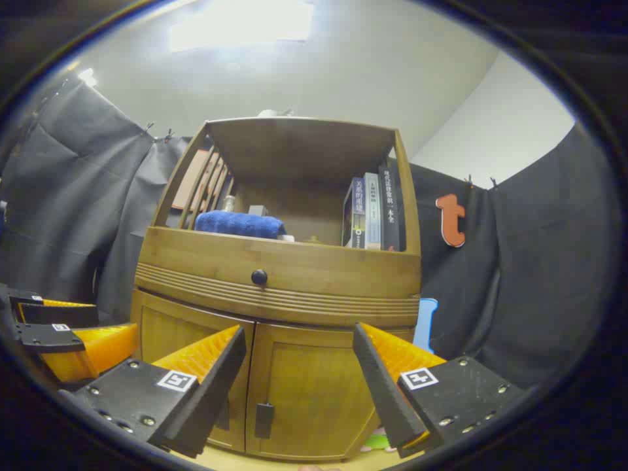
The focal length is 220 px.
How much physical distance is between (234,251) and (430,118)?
1940 mm

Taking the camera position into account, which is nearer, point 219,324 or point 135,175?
point 219,324

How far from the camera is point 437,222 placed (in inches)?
29.71

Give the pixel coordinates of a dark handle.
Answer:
(264, 420)

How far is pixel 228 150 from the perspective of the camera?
0.657m

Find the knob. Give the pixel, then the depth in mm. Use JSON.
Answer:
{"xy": [259, 277], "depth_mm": 299}

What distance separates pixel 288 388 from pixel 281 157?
0.726 metres

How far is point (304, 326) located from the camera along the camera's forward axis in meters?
0.295

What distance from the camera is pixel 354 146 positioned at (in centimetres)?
59.6

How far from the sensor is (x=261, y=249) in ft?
1.084

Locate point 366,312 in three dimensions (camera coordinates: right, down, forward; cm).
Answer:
(7.9, 12.8, 28.9)

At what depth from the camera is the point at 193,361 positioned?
7.9cm

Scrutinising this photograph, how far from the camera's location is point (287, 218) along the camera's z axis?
28.59 inches

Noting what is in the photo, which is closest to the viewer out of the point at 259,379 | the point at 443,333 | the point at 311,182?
the point at 259,379

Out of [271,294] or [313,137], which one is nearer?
[271,294]

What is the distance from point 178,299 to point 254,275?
16.0 centimetres

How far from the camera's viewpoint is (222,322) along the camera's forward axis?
288 mm

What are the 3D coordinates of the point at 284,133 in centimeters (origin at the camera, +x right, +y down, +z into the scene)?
(-8.6, -36.1, 58.2)

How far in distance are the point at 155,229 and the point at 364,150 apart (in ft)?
2.029
